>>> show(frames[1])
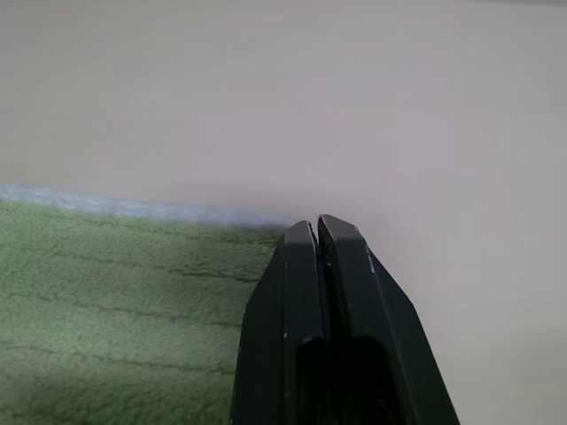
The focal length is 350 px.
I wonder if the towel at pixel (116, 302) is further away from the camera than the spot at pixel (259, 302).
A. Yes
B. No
A.
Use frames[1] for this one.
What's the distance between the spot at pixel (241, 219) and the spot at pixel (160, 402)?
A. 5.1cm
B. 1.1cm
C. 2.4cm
A.
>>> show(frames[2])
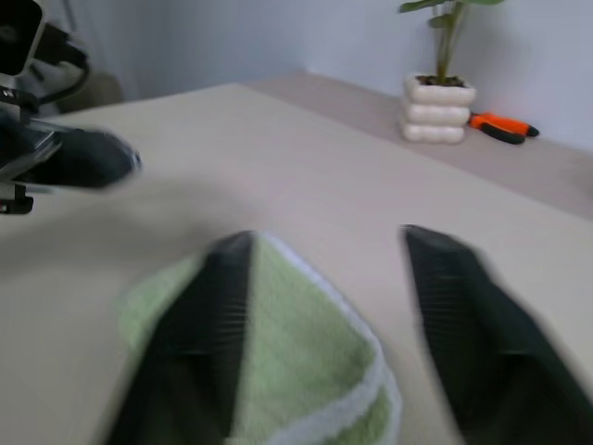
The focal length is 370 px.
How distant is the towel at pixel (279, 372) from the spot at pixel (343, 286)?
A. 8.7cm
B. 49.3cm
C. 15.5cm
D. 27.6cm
A.
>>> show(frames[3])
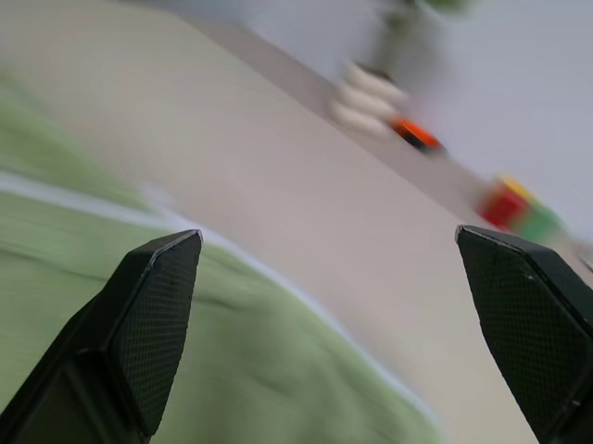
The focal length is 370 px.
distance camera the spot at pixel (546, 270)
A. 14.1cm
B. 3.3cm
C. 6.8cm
C.
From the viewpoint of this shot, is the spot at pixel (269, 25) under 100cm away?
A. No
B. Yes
B.
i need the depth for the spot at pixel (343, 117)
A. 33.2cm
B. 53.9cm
B.
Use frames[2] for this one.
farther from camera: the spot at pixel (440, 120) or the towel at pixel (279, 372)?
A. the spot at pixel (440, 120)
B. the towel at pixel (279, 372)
A.
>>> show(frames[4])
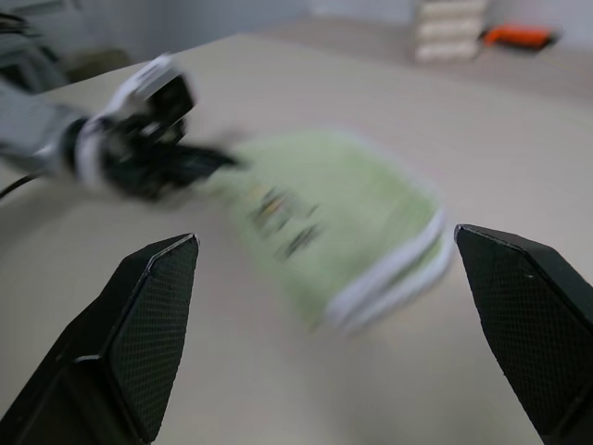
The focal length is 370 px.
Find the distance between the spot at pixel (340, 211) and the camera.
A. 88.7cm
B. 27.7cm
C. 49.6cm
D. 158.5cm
B.
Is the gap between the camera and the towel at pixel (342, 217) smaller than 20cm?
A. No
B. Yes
A.
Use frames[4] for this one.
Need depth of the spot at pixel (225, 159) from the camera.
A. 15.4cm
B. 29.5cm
B.
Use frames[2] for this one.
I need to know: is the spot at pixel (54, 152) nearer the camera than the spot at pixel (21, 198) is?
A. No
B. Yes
B.
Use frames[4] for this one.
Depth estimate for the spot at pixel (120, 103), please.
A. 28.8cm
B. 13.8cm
A.
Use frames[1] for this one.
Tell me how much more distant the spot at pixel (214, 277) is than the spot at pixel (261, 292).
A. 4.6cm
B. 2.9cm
B.
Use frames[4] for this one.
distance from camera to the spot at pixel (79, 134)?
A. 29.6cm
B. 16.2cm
A.
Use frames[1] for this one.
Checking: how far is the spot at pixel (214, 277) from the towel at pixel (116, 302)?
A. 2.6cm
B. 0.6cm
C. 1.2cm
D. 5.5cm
A.
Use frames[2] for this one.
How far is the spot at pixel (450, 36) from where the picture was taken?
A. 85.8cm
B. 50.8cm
B.
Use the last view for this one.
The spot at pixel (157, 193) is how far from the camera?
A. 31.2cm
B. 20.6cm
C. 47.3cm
A.
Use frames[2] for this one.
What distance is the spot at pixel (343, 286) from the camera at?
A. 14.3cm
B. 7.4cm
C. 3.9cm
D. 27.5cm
D.
